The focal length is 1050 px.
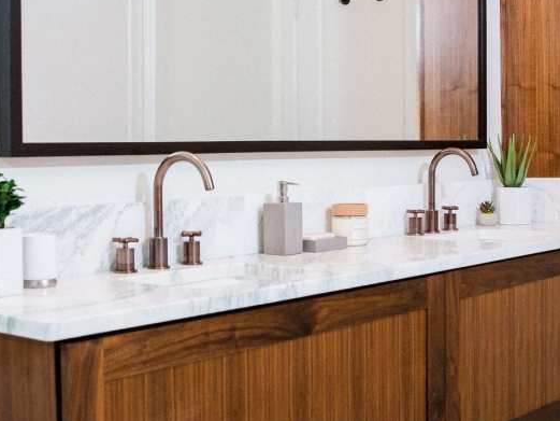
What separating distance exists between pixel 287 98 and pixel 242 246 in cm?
42

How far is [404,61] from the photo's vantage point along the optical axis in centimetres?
311

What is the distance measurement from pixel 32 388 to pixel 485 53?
7.49ft

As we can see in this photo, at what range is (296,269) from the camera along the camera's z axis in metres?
2.19

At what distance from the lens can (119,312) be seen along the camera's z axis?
1.66m

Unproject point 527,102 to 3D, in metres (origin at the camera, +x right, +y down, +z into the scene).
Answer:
(0.86, -0.37, 3.64)

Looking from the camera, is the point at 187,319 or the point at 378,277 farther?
the point at 378,277

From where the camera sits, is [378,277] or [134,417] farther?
[378,277]

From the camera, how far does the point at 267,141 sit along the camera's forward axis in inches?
104

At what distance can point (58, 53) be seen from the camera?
213 centimetres

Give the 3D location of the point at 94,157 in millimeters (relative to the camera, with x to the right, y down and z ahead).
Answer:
(-393, -111, 2230)

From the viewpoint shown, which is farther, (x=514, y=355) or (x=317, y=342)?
(x=514, y=355)

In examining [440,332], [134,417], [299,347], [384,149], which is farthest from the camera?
[384,149]

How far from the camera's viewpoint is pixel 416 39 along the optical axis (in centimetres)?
317

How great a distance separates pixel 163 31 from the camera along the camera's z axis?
236cm

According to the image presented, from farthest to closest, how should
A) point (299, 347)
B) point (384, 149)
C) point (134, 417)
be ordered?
point (384, 149) > point (299, 347) > point (134, 417)

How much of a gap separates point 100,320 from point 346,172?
1.42 meters

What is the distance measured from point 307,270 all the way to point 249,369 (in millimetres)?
321

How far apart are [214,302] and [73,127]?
1.86 feet

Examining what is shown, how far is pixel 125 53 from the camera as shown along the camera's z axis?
2.27 m

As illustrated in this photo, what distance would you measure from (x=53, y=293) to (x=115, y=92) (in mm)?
524

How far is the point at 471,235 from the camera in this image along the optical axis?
10.1 ft

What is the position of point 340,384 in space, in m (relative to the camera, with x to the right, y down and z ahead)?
(0.12, 0.35, 2.12)
